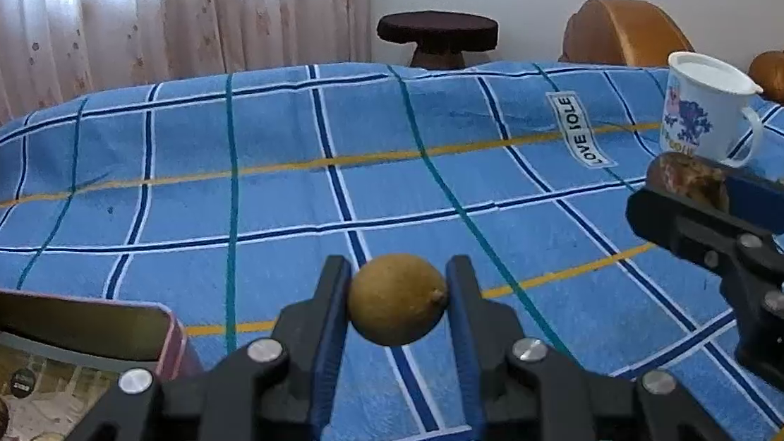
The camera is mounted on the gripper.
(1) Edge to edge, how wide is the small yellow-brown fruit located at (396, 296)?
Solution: About 25 millimeters.
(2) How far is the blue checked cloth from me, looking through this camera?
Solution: About 303 millimeters.
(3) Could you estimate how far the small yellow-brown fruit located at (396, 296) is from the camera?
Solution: About 102 millimeters.
